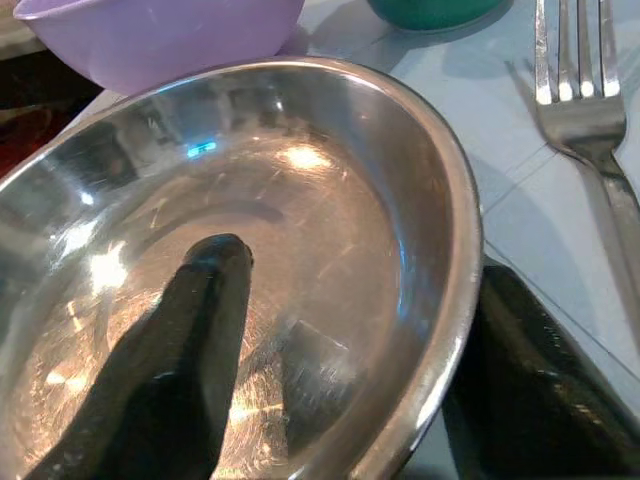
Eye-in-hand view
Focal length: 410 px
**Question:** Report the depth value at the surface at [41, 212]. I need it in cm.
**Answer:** 16.8 cm

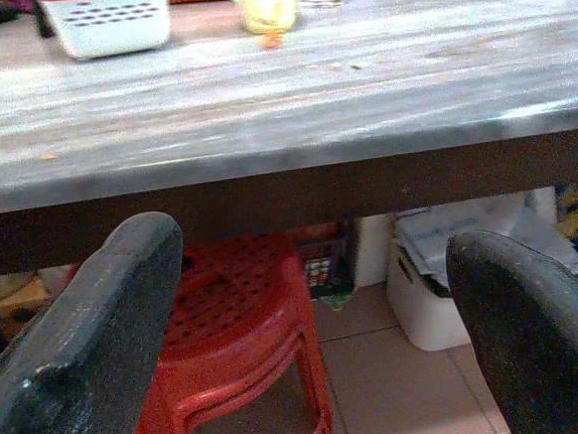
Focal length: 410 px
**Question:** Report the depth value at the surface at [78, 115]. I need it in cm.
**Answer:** 27.2 cm

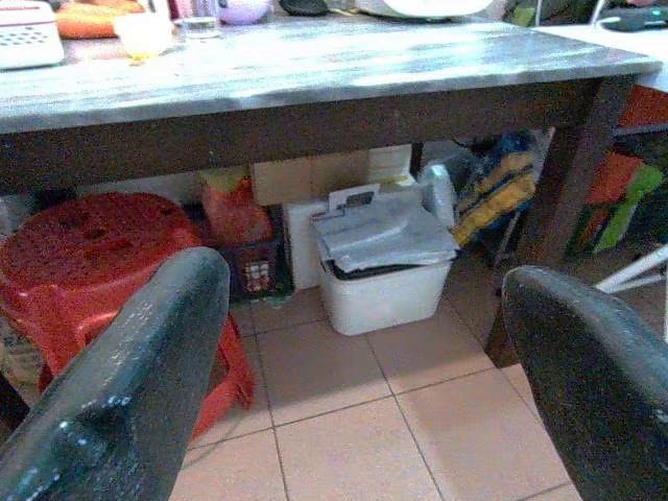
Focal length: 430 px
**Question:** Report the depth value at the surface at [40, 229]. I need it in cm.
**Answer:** 70.2 cm

